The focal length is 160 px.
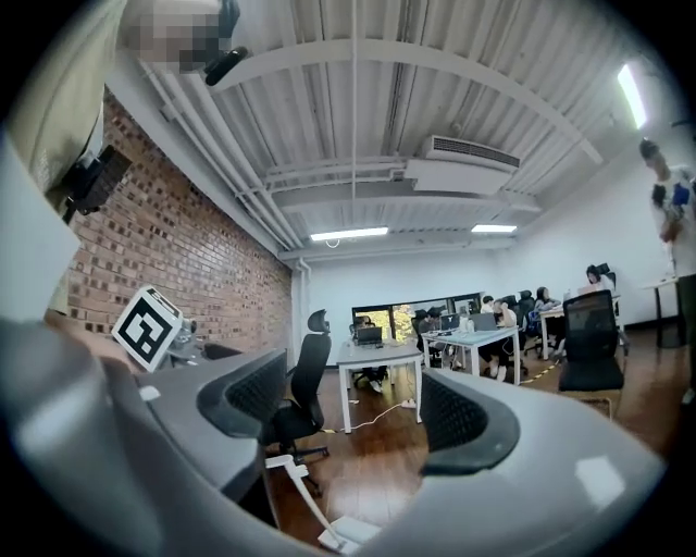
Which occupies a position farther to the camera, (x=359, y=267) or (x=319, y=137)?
(x=359, y=267)

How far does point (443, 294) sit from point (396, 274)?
1.20 metres

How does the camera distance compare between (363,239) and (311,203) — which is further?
(363,239)

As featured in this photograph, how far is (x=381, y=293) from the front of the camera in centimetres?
351.0

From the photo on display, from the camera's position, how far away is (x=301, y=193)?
204.3 centimetres

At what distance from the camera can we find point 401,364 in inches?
122.89

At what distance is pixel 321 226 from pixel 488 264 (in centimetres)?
430.9

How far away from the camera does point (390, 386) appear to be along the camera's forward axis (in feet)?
7.01

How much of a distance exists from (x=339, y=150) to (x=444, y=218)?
2491mm

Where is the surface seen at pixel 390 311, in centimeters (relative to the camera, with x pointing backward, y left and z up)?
(-363.8, -93.2, -88.4)

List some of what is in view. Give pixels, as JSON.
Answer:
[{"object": "dustpan", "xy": [350, 532]}]

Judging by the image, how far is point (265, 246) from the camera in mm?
2497

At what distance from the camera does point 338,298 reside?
137.23 inches

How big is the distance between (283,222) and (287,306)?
181.3 cm

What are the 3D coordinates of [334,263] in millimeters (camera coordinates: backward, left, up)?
(-3669, 355, 209)

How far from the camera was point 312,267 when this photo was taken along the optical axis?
365.7cm

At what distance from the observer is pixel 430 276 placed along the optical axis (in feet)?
11.73

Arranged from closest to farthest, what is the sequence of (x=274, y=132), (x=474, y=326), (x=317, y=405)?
(x=317, y=405), (x=274, y=132), (x=474, y=326)
